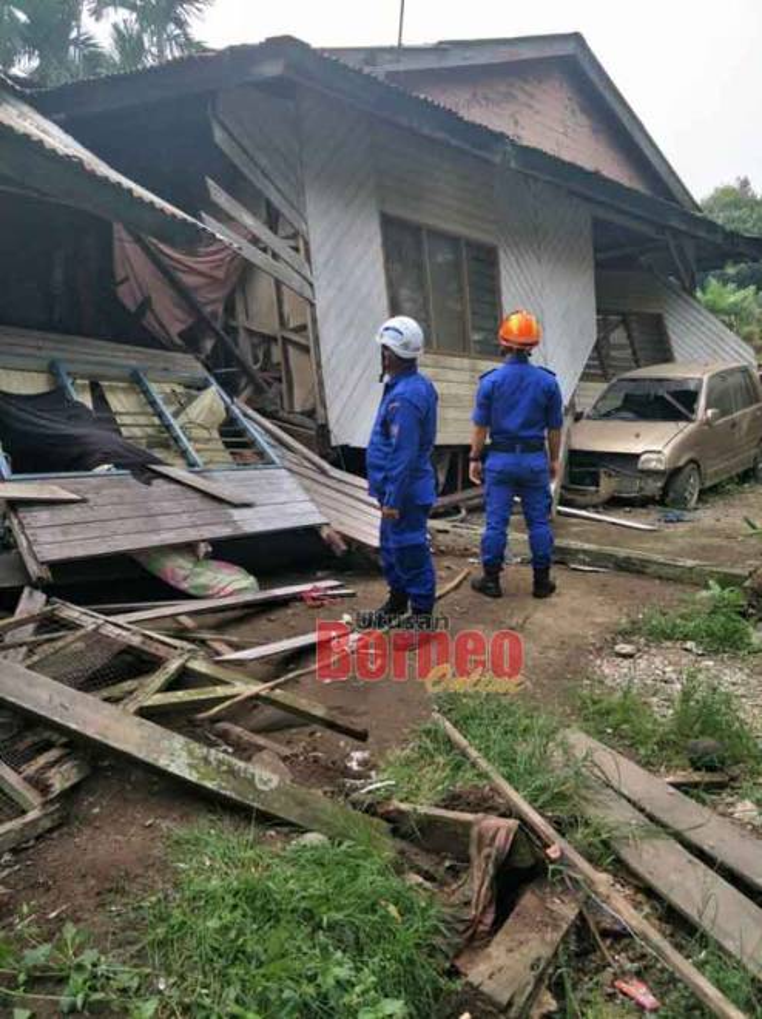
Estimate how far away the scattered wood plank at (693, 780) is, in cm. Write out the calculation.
Edge pixels: (663, 778), (732, 778)
True size ≈ 26.7 cm
Size in pixels = 732 - 663 = 69 px
Focal length ≈ 720 px
Depth = focal length · true size / size in pixels = 720 · 26.7 / 69 = 278.6 cm
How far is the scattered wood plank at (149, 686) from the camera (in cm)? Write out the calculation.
Edge pixels: (123, 710), (189, 653)
True size ≈ 35.9 cm
Size in pixels = √((189 - 123)² + (710 - 653)²) = 87 px
Depth = focal length · true size / size in pixels = 720 · 35.9 / 87 = 297.1 cm
